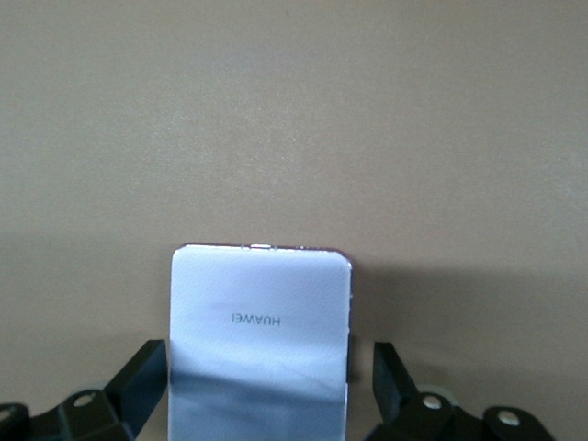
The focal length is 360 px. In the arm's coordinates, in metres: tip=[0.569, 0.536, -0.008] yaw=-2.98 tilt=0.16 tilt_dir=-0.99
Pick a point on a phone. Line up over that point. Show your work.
Phone: pixel (261, 322)
Going straight down, the gripper lands at: (272, 351)
Offset right in the picture ~ -0.002 m
Offset up in the picture ~ 0.019 m
Picture right, in the arm's axes = (cos(yaw), sin(yaw)) = (cos(-2.98), sin(-2.98)) = (-0.987, -0.161)
Picture up, in the arm's axes = (-sin(yaw), cos(yaw)) = (0.161, -0.987)
Move = offset right * picture right + offset up * picture up = -0.002 * (-0.987, -0.161) + 0.019 * (0.161, -0.987) = (0.005, -0.018) m
New position = tip + move = (0.569, 0.536) + (0.005, -0.018) = (0.574, 0.518) m
Length of the move = sqrt(0.005**2 + (-0.018)**2) = 0.019 m
Lined up before moving (within 0.02 m)? 0.019 < 0.02, so yes
